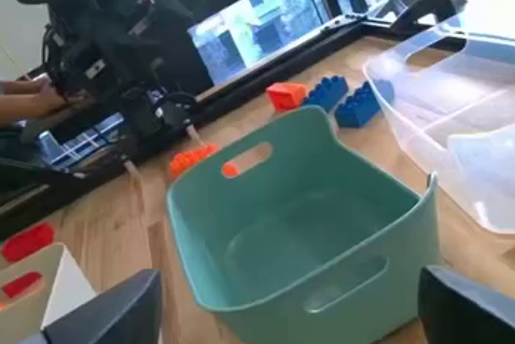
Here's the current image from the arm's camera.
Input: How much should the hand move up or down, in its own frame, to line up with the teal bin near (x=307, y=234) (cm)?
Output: 10.4 down
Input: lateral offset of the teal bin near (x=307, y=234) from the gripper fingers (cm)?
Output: 3.7 to the right
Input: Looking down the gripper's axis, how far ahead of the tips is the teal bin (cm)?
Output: 26.5
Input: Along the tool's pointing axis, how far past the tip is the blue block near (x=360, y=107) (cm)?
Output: 41.3
